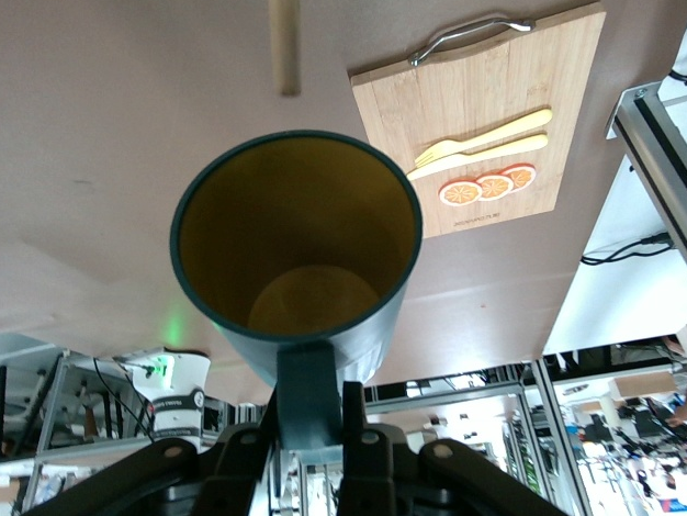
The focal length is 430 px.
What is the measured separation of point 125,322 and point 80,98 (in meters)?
0.601

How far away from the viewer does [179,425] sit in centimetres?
102.8

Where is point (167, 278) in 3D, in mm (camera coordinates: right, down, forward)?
(-315, 37, 759)

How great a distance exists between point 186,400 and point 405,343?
60.4 centimetres

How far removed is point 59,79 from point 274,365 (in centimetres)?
42.0

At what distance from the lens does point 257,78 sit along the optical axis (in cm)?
42.6

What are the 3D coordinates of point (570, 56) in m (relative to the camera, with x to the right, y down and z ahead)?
(0.225, -0.200, 0.418)

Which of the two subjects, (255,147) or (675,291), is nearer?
(255,147)

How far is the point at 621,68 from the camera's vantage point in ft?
1.494

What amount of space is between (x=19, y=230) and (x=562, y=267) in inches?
37.79

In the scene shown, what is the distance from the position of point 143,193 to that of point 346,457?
1.770 ft

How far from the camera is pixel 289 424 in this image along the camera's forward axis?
0.394ft

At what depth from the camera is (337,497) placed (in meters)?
0.088

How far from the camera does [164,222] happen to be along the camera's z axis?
617 mm

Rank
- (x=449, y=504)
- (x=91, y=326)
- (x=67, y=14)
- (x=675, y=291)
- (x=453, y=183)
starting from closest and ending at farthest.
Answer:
(x=449, y=504), (x=67, y=14), (x=453, y=183), (x=91, y=326), (x=675, y=291)

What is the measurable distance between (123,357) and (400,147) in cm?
95.4

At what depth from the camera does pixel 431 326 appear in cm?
111.8

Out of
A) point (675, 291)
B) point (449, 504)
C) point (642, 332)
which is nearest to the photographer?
point (449, 504)

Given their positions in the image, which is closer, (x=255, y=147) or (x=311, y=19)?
(x=255, y=147)

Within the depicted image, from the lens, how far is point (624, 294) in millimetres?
1067

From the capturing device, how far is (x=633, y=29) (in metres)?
0.417

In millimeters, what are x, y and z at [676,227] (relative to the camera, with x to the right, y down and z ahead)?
(339, -31, 428)

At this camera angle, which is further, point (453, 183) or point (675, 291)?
point (675, 291)
